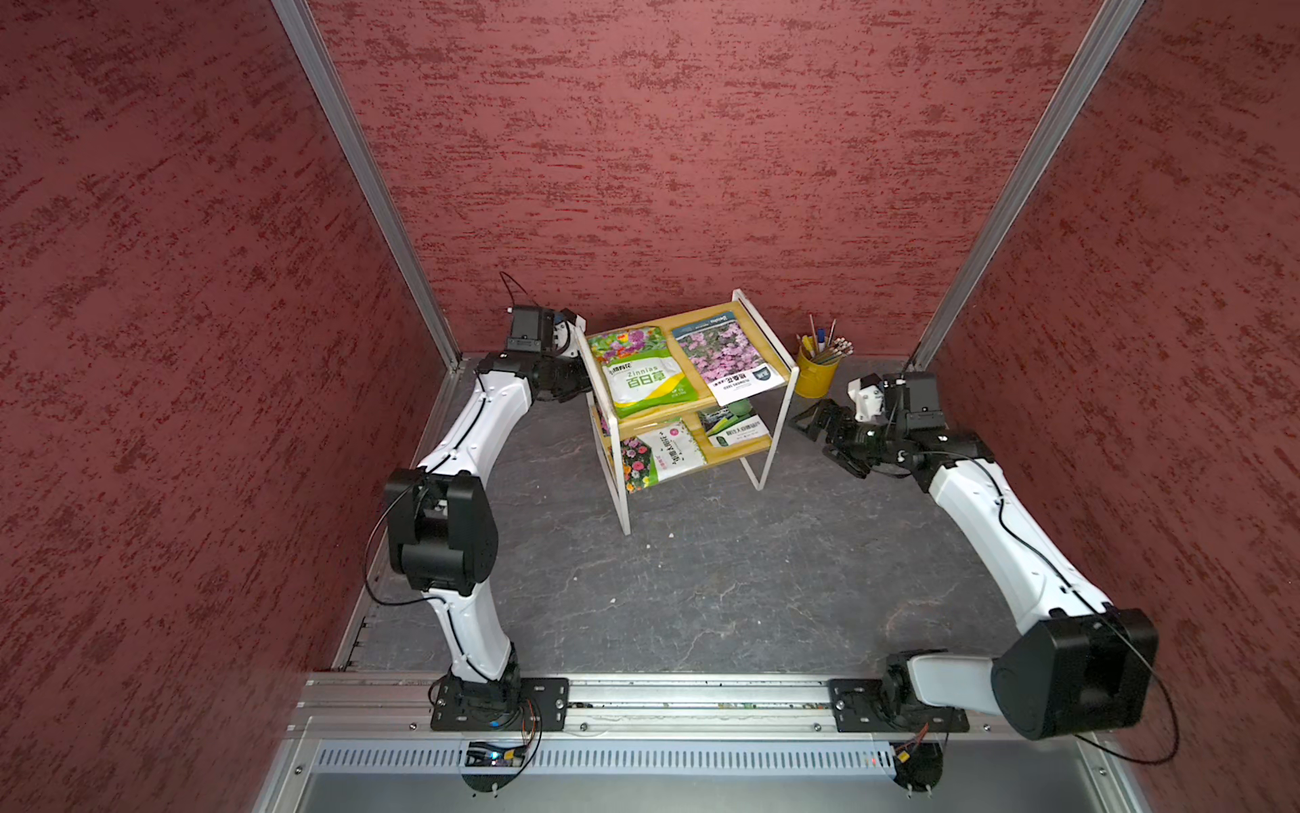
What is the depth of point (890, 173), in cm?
90.7
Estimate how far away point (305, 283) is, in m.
0.760
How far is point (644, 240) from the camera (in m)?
1.012
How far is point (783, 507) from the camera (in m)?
0.980
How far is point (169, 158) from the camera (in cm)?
55.5
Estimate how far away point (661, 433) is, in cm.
88.5
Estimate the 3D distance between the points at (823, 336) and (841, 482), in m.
0.332
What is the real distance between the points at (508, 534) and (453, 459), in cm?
46.5
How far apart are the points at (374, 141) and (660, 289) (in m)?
0.595
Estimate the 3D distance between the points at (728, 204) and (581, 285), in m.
0.367
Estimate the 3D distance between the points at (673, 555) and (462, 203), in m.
0.790
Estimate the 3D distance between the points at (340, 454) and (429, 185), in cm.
51.9
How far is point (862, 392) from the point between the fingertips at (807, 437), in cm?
11.6
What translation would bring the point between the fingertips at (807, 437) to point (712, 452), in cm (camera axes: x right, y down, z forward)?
-15.5, 3.0, 3.8
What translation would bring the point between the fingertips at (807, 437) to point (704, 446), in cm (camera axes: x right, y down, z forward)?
-16.9, 1.9, 4.4
